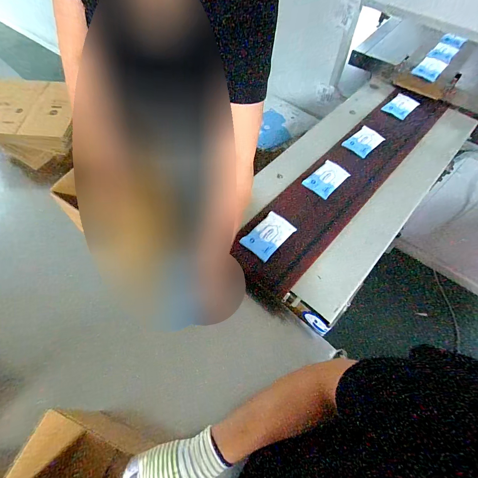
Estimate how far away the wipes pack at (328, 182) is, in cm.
91.0
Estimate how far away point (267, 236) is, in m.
0.76
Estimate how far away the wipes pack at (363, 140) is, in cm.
106.1
